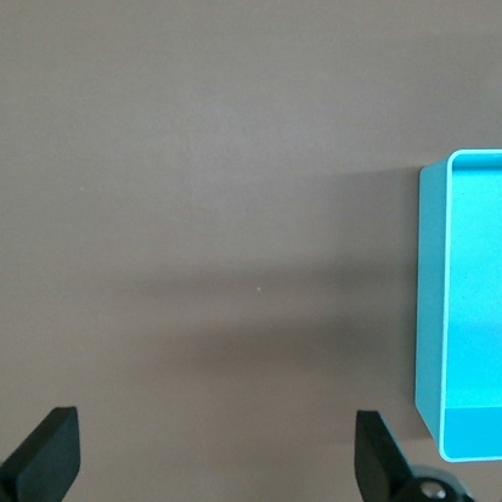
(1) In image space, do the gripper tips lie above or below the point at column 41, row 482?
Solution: above
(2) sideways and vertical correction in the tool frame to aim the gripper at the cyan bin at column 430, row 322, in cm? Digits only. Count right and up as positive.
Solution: (20.9, -5.9)
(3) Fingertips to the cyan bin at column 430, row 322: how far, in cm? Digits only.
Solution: 40.7
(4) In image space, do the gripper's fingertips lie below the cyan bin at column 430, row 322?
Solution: yes
